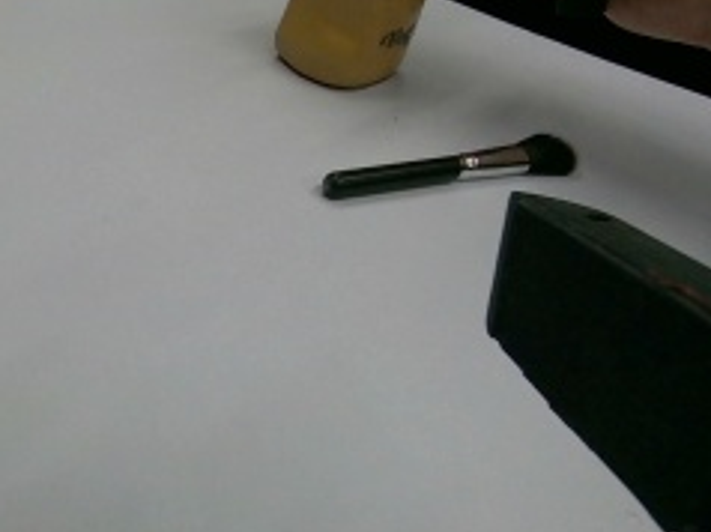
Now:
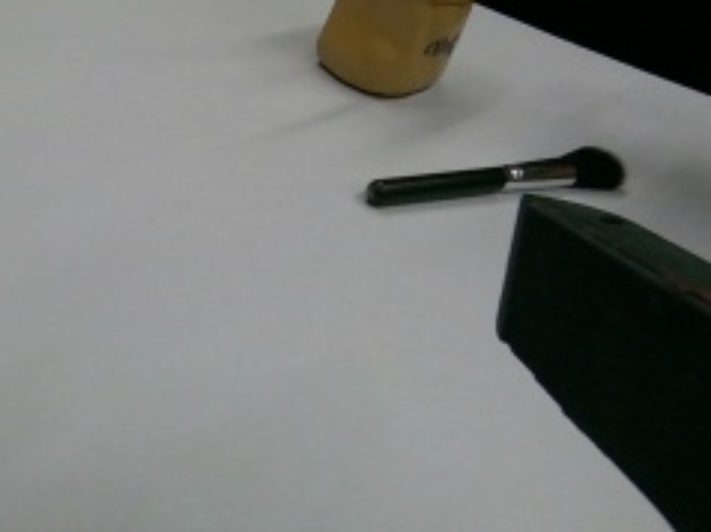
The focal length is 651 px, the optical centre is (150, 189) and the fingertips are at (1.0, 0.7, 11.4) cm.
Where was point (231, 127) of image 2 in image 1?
[191, 122]
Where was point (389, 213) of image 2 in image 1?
[346, 205]
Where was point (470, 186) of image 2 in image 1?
[425, 176]
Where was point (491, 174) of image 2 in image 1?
[446, 164]
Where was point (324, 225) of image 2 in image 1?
[284, 219]
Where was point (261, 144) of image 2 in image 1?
[220, 140]
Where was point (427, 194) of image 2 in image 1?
[383, 185]
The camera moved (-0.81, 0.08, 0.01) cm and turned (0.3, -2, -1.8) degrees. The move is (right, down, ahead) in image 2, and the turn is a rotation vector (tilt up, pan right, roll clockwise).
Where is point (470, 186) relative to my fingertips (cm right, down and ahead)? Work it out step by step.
Same point in image 1: (425, 176)
Lens distortion: small
With the camera's turn undone = (425, 176) rotated by (-0.3, 2, 1.8) degrees = (452, 188)
Shift in x = 452 - 470 = -18 px
Pixels from centre = 452 - 150 = 302 px
Depth = (focal length × move right - pixels from centre × move ahead) / shift = (651 × (-0.81) - 302 × 0.01) / (-18) = (-527.31 - 3.02) / (-18) = -530.33 / (-18) = 29.5 cm
Right of the camera ≈ 14.6 cm
Down from the camera ≈ -0.1 cm
Offset = (right, down, depth) - fingertips = (14.6, -0.1, 29.5) - (1.0, 0.7, 11.4) = (13.6, -0.8, 18.1) cm
Is that point where the fingertips would close? no
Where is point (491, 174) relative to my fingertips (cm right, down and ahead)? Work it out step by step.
Same point in image 1: (446, 164)
Lens distortion: small
With the camera's turn undone = (446, 164) rotated by (-0.3, 2, 1.8) degrees = (474, 177)
Shift in x = 474 - 491 = -17 px
Pixels from centre = 474 - 150 = 324 px
Depth = (focal length × move right - pixels from centre × move ahead) / shift = (651 × (-0.81) - 324 × 0.01) / (-17) = (-527.31 - 3.24) / (-17) = -530.55 / (-17) = 31.2 cm
Right of the camera ≈ 16.5 cm
Down from the camera ≈ -0.7 cm
Offset = (right, down, depth) - fingertips = (16.5, -0.7, 31.2) - (1.0, 0.7, 11.4) = (15.5, -1.4, 19.8) cm
Is that point where the fingertips would close? no
